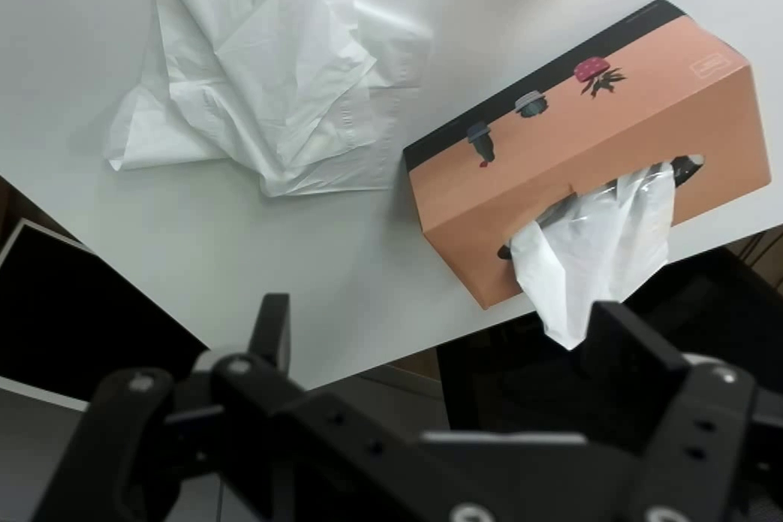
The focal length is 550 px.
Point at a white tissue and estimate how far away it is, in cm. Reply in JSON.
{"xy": [592, 244], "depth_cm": 41.7}
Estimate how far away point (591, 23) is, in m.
0.45
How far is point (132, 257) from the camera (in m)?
0.60
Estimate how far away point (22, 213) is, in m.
1.40
